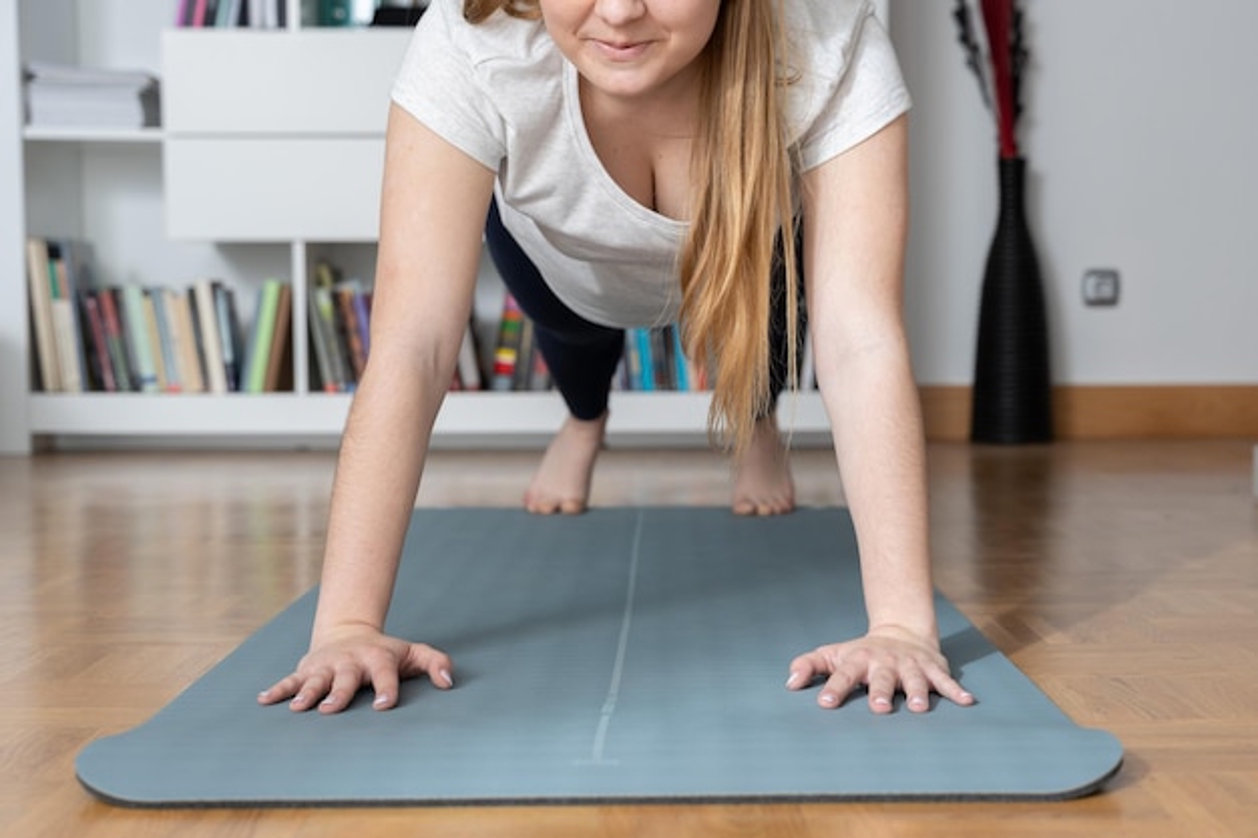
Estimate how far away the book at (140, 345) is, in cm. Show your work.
Edges: (129, 284), (149, 392)
Actual size ≈ 24.1 cm
Apparent size = √((149 - 129)² + (392 - 284)²) = 110 px
Focal length ≈ 1550 px
Depth = focal length × actual size / apparent size = 1550 × 24.1 / 110 = 339.6 cm
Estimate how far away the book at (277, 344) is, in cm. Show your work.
Edges: (289, 285), (271, 392)
Actual size ≈ 24.0 cm
Apparent size = √((289 - 271)² + (392 - 285)²) = 109 px
Depth = focal length × actual size / apparent size = 1550 × 24.0 / 109 = 341.3 cm
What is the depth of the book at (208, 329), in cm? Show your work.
Edges: (201, 280), (219, 393)
Actual size ≈ 25.0 cm
Apparent size = √((219 - 201)² + (393 - 280)²) = 114 px
Depth = focal length × actual size / apparent size = 1550 × 25.0 / 114 = 339.9 cm
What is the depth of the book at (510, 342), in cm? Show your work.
Edges: (512, 297), (497, 391)
Actual size ≈ 20.9 cm
Apparent size = √((512 - 497)² + (391 - 297)²) = 95 px
Depth = focal length × actual size / apparent size = 1550 × 20.9 / 95 = 341.0 cm
